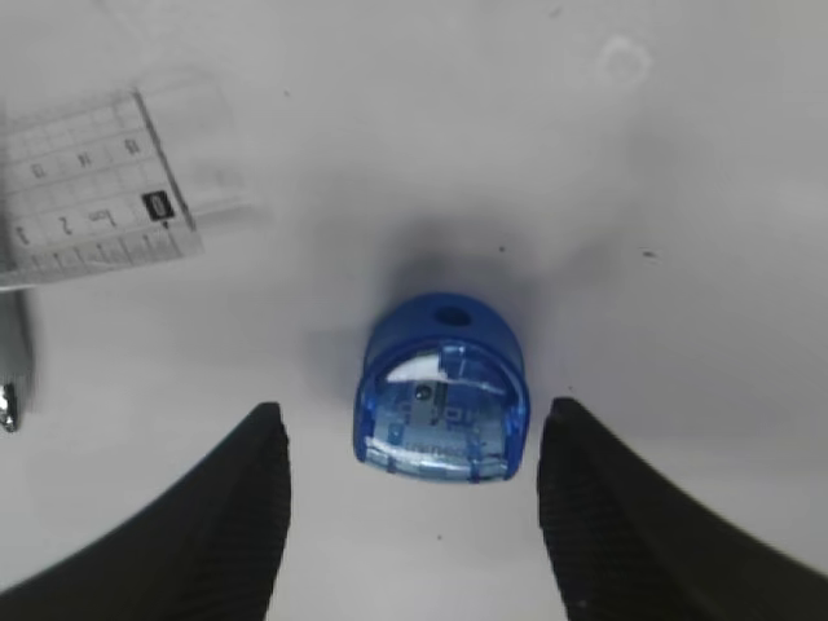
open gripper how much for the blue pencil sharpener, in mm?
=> The blue pencil sharpener: about 33 millimetres.
